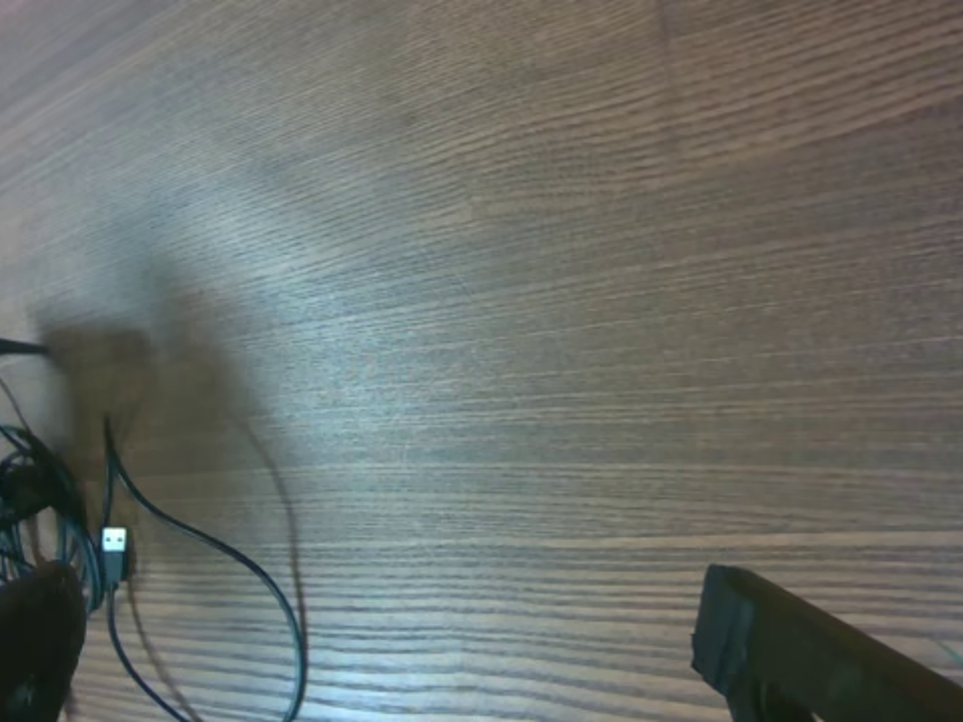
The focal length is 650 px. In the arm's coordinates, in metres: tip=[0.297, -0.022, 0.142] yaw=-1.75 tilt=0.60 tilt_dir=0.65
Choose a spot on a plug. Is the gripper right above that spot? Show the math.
Plug: at (115, 532)
Where the gripper would land: (598, 442)
Offset right in the image: about -0.261 m
Offset up in the image: about -0.073 m
Image right, in the arm's axes = (cos(yaw), sin(yaw)) = (cos(-1.75), sin(-1.75)) = (-0.178, -0.984)
Image up, in the arm's axes = (-sin(yaw), cos(yaw)) = (0.984, -0.178)
Move = offset right * image right + offset up * image up = -0.261 * (-0.178, -0.984) + (-0.073) * (0.984, -0.178) = (-0.025, 0.270) m
New position = tip + move = (0.297, -0.022) + (-0.025, 0.270) = (0.272, 0.248) m
Distance to move = sqrt((-0.025)^2 + 0.270^2) = 0.271 m
Lined up (within 0.02 m)? 0.271 >= 0.02, so no
